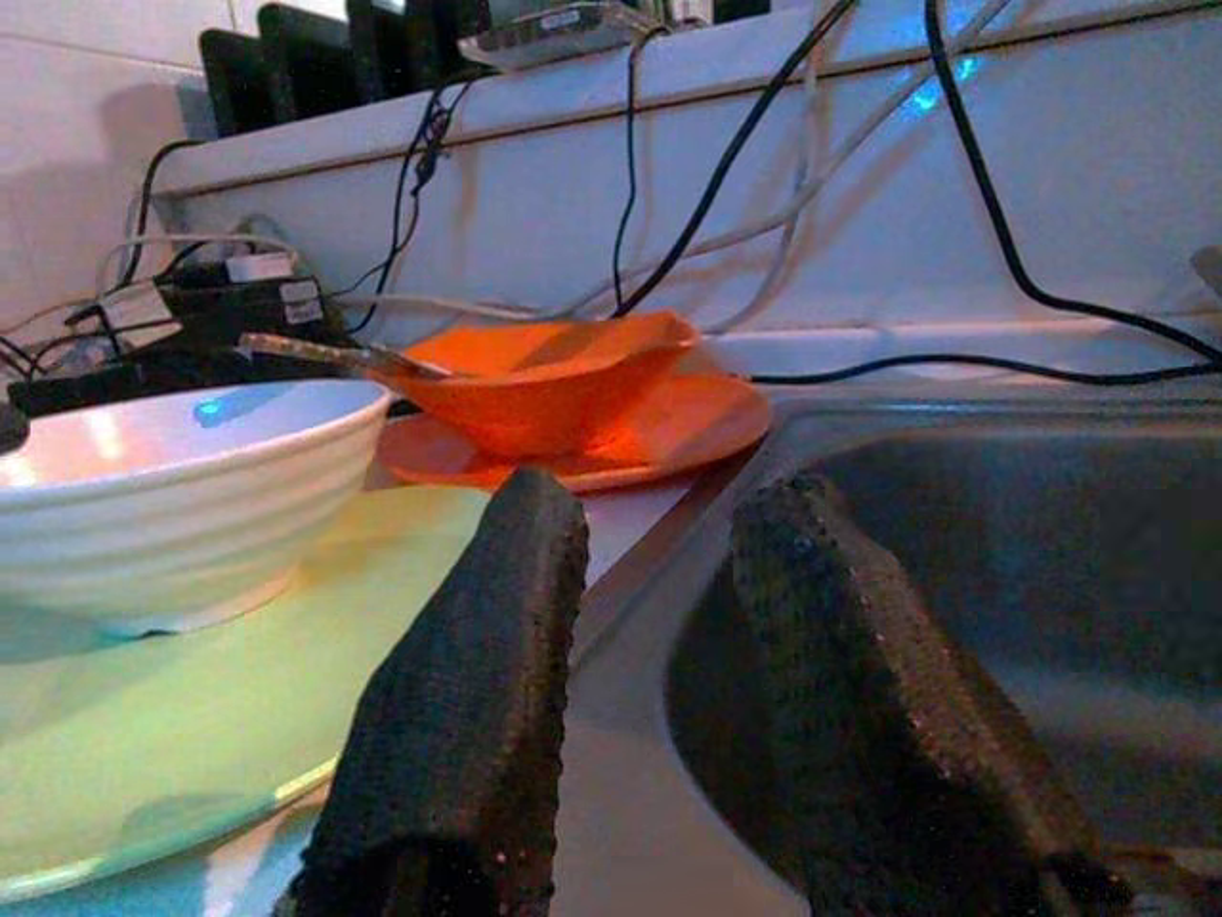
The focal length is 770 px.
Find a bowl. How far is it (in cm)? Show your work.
Pixel: (545, 396)
Endpoints: (411, 399), (658, 380)
Apparent size = sqrt((658 - 411)^2 + (399 - 380)^2) = 248 px
True size: about 13.3 cm
Distance from the camera = focal length * true size / apparent size = 770 * 13.3 / 248 = 41.3 cm
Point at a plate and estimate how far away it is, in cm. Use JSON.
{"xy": [142, 746], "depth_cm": 20.5}
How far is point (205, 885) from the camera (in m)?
0.162
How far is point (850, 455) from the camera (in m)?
0.427
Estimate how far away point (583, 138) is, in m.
0.562
